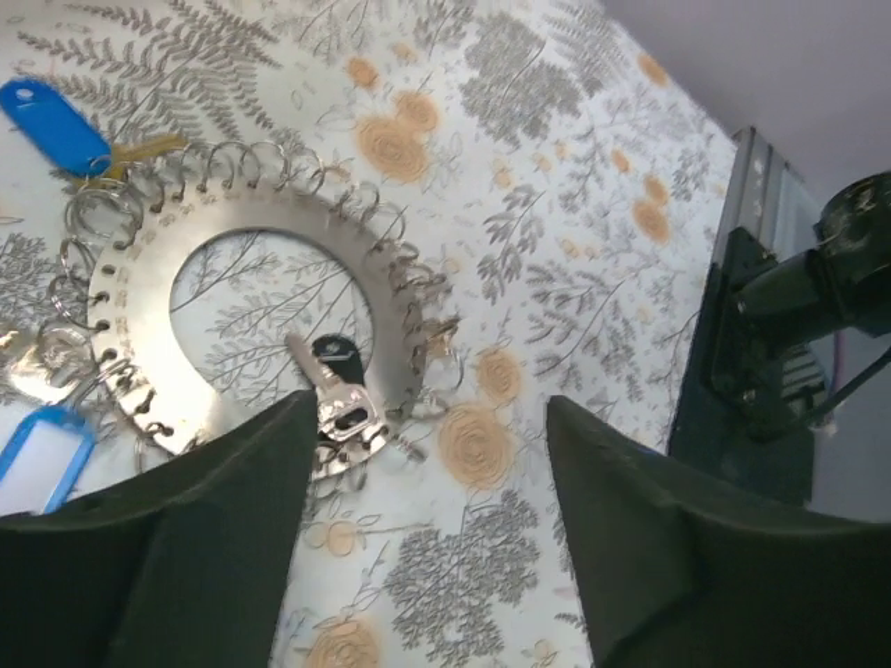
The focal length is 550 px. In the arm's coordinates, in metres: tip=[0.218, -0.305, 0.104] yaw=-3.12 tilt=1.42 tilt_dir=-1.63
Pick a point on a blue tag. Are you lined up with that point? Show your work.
Blue tag: pixel (32, 103)
Going straight down, the gripper lands at: (326, 479)
Offset right in the picture ≈ -0.140 m
Offset up in the picture ≈ 0.128 m
Picture right, in the arm's axes = (cos(yaw), sin(yaw)) = (cos(-3.12), sin(-3.12)) = (-1.000, -0.022)
Picture up, in the arm's axes = (-sin(yaw), cos(yaw)) = (0.022, -1.000)
Move = offset right × picture right + offset up × picture up = -0.140 × (-1.000, -0.022) + 0.128 × (0.022, -1.000) = (0.143, -0.125) m
Goal = tip + move = (0.218, -0.305) + (0.143, -0.125) = (0.361, -0.430) m
Distance to move = √(0.143² + (-0.125)²) = 0.190 m
Lined up (within 0.02 m)? 0.190 ≥ 0.02, so no
